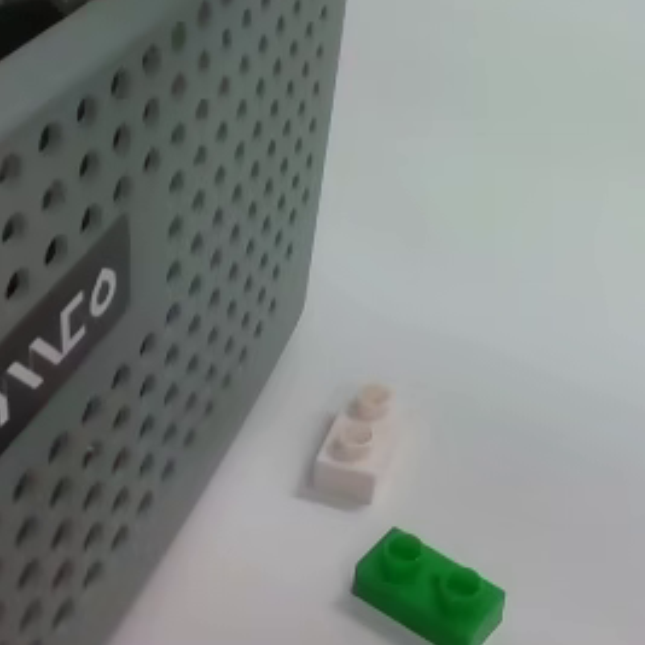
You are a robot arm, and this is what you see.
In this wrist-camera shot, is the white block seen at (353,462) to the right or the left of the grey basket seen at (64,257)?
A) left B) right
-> B
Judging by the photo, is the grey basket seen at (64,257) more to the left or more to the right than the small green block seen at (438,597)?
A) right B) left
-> B
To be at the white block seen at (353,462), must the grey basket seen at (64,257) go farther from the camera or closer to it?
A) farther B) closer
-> A
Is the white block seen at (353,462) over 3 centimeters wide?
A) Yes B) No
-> B
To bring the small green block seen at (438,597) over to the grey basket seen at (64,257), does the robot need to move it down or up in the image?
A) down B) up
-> B
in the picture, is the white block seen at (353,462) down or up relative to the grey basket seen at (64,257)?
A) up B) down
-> B
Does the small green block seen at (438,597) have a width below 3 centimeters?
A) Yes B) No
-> A
